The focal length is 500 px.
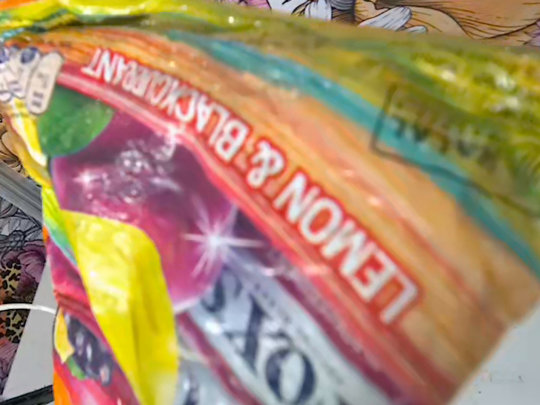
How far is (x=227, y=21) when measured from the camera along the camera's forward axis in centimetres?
9.2

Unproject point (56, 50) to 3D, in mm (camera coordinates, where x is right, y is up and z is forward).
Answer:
(-45, 30, 98)

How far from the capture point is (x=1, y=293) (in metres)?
0.929

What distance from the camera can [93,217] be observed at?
0.280 feet

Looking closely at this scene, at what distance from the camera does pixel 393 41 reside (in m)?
0.082

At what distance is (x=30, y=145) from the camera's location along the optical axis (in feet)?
0.314

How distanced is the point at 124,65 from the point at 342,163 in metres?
0.047

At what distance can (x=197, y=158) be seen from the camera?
0.079 meters

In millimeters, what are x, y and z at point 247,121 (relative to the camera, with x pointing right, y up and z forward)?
(-4, 12, 78)

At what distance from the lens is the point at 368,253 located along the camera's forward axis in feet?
0.221

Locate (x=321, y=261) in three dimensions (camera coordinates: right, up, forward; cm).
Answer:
(0.6, -0.7, 6.8)

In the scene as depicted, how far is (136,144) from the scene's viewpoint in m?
0.085

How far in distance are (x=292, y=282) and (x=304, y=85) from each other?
0.094ft

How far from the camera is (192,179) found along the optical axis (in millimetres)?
78
